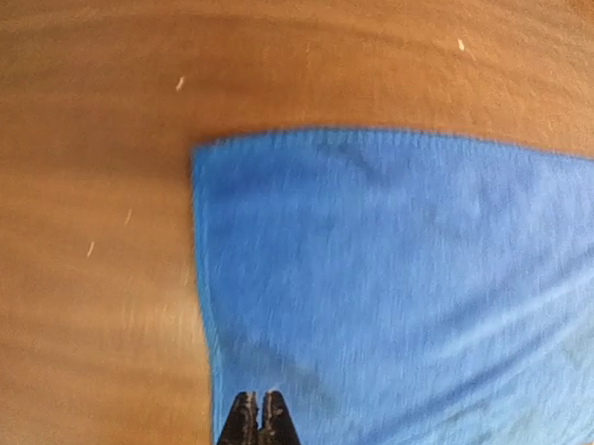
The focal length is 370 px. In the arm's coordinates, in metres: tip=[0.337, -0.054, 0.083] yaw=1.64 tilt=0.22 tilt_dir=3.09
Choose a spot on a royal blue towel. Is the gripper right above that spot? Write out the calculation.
Royal blue towel: pixel (396, 279)
Where the gripper would land: (253, 300)
Error right in the image ≈ 0.068 m
Error up in the image ≈ 0.009 m
Image right, in the arm's axes = (cos(yaw), sin(yaw)) = (cos(1.64), sin(1.64)) = (-0.069, 0.998)
Image up, in the arm's axes = (-sin(yaw), cos(yaw)) = (-0.998, -0.069)
Move = error right · image right + error up · image up = 0.068 · (-0.069, 0.998) + 0.009 · (-0.998, -0.069) = (-0.014, 0.067) m
Goal = tip + move = (0.337, -0.054) + (-0.014, 0.067) = (0.323, 0.013) m
Length of the move = √((-0.014)² + 0.067²) = 0.068 m
Lined up (within 0.02 m)? 0.068 ≥ 0.02, so no
